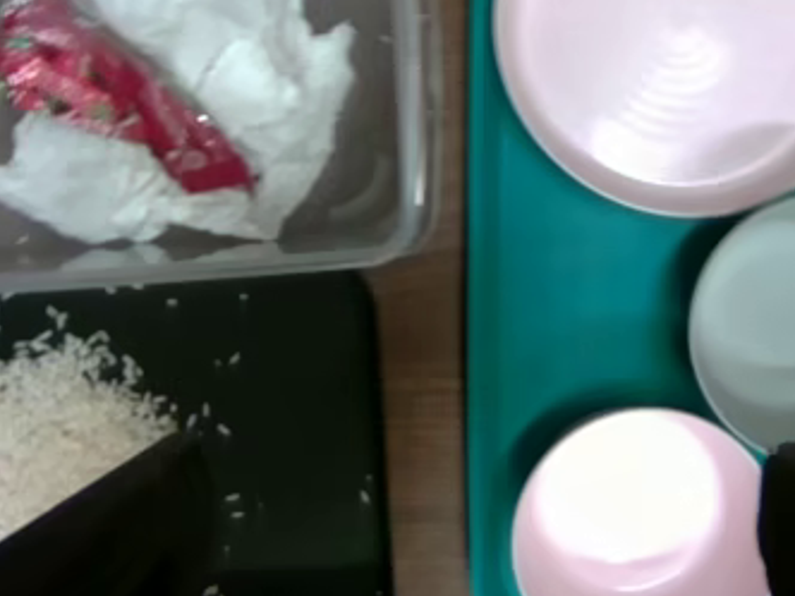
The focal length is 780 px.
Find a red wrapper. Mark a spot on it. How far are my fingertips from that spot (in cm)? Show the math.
Where the fingertips would meet: pixel (483, 473), depth ≈ 9.5 cm
Red wrapper: pixel (49, 61), depth ≈ 34.6 cm
Ahead = object depth − fingertip depth = 34.6 − 9.5 = 25.1 cm
Right of the fingertips ≈ -19.7 cm
Down from the fingertips ≈ -9.5 cm
Total distance = √(ahead² + right² + down²) = √(25.1² + (-19.7)² + (-9.5)²) = 33.3 cm
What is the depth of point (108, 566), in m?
0.070
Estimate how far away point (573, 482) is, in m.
0.373
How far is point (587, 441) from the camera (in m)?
0.363
